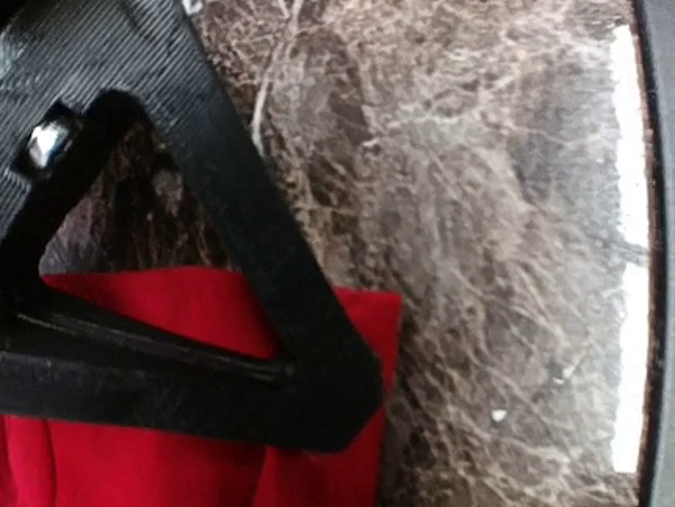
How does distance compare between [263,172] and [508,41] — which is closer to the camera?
[263,172]

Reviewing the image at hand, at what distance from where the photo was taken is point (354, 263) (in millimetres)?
100

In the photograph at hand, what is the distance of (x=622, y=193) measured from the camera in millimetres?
86

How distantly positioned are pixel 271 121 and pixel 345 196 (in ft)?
0.074

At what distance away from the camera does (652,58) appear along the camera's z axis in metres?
0.086

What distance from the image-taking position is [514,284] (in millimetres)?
91

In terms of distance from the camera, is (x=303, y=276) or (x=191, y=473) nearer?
(x=303, y=276)

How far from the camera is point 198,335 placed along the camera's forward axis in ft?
0.336

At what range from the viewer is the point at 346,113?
102 mm

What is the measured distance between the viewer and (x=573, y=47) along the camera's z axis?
3.55 inches

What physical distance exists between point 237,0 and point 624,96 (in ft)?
0.276

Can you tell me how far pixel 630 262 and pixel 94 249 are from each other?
0.373 feet

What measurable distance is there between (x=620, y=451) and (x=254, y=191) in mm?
76

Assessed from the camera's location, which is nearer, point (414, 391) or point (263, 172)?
point (263, 172)

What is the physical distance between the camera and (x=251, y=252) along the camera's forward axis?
0.069 meters

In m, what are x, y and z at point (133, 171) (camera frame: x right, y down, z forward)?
(-0.046, -0.019, 0.117)

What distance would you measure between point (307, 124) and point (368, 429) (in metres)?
0.060

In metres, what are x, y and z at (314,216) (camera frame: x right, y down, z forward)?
(-0.004, -0.007, 0.103)

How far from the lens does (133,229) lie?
0.378 feet

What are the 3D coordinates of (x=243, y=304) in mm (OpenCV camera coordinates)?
(-18, 9, 100)

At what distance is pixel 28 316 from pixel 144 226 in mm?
43
